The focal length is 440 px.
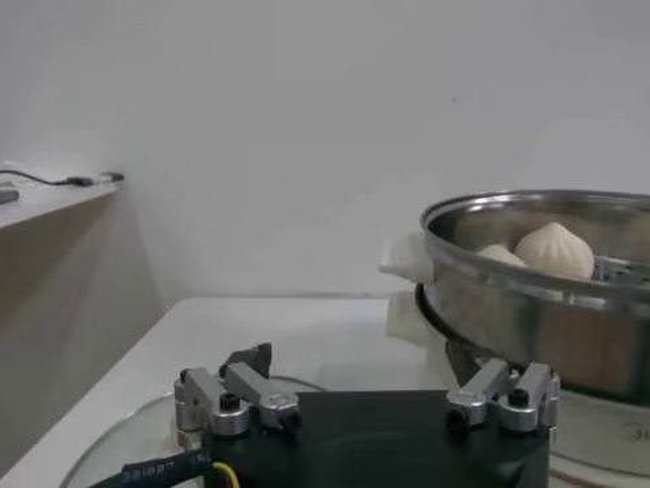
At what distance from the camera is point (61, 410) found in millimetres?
910

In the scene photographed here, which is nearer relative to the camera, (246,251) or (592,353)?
(592,353)

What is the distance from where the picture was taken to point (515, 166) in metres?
0.66

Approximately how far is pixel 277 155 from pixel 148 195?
0.23m

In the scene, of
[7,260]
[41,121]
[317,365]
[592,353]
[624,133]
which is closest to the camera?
[592,353]

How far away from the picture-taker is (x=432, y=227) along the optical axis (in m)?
0.39

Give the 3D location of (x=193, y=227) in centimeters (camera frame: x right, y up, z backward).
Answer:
(-22.5, 2.8, -75.6)

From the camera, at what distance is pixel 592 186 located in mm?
655

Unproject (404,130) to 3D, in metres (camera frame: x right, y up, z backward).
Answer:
(0.122, 0.173, -0.666)

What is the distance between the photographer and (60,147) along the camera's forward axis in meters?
0.74

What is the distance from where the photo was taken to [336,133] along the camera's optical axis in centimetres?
68.0

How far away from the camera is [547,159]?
0.65 m

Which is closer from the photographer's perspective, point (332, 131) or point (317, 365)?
point (317, 365)

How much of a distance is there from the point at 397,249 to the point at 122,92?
561 millimetres

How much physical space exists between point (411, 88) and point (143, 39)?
0.42m

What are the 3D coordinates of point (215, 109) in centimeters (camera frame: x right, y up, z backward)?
(-17.3, 21.1, -69.2)

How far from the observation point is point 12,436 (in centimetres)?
94.8

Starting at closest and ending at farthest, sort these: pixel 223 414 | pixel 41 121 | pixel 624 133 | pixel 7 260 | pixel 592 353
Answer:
pixel 223 414 → pixel 592 353 → pixel 624 133 → pixel 41 121 → pixel 7 260

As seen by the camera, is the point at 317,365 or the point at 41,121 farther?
the point at 41,121

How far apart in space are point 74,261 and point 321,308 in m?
0.46

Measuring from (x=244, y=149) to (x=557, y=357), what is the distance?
0.57 metres

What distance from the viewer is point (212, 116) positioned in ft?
2.28

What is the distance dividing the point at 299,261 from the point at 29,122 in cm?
50.6
